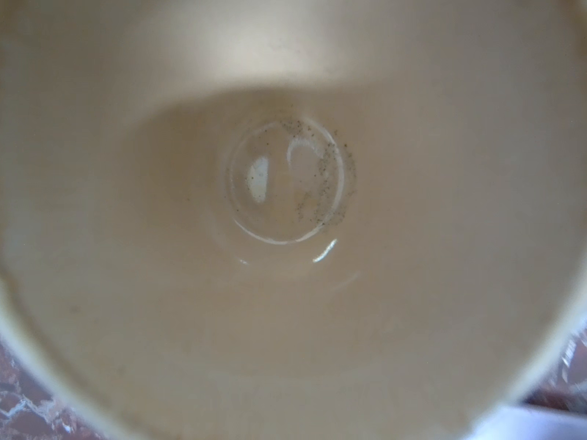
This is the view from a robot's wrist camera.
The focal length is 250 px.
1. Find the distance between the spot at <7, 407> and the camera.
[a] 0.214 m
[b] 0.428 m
a
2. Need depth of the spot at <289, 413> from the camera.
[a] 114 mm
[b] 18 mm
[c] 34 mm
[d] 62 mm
d
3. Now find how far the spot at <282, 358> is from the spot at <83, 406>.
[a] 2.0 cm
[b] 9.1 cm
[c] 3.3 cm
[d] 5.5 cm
d
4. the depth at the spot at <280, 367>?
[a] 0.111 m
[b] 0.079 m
b
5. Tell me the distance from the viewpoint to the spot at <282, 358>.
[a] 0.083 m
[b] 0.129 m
a
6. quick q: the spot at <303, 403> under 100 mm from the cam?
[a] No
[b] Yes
b
